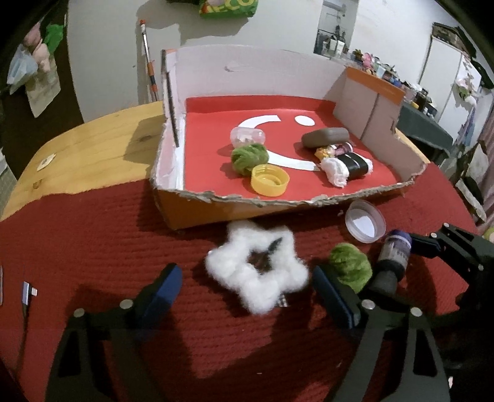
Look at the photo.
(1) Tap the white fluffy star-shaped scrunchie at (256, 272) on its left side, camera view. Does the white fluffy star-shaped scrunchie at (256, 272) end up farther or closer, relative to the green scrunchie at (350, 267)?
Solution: closer
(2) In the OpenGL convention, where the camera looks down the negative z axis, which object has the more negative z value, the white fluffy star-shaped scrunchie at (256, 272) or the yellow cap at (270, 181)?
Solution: the yellow cap
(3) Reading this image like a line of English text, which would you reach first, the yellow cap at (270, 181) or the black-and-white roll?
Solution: the yellow cap
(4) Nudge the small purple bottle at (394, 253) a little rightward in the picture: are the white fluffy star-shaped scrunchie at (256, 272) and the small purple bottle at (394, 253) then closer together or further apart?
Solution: further apart
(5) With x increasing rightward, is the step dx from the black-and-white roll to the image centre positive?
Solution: no
